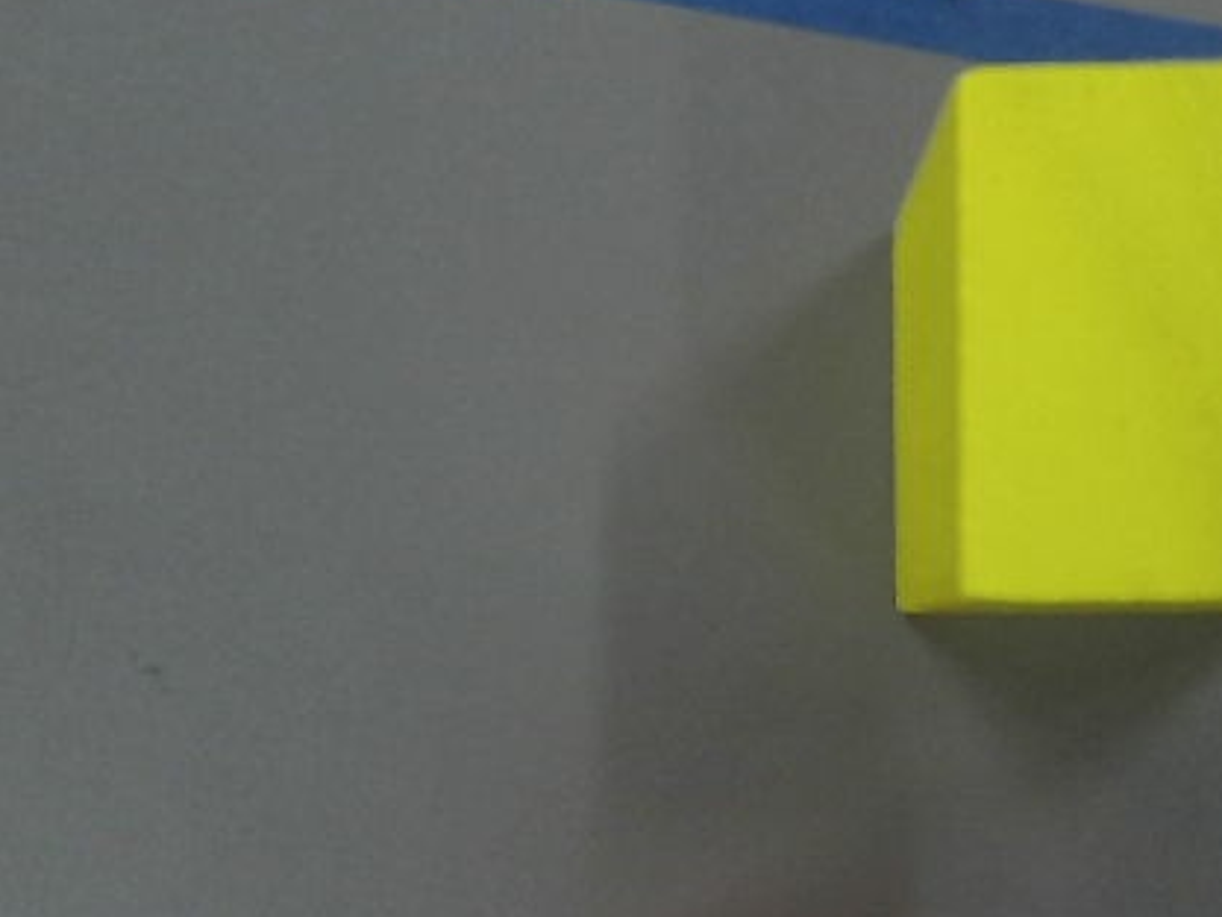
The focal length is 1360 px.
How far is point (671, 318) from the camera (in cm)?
17.9
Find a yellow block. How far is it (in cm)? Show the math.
Position in the image: (1199, 292)
Endpoints: (1192, 65), (1204, 603)
Apparent size = √((1204 − 1192)² + (603 − 65)²) = 538 px
Physical size ≈ 5.0 cm
Depth = focal length × physical size ÷ apparent size = 1360 × 5.0 ÷ 538 = 12.6 cm
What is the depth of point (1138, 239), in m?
0.128
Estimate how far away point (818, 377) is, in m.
0.178
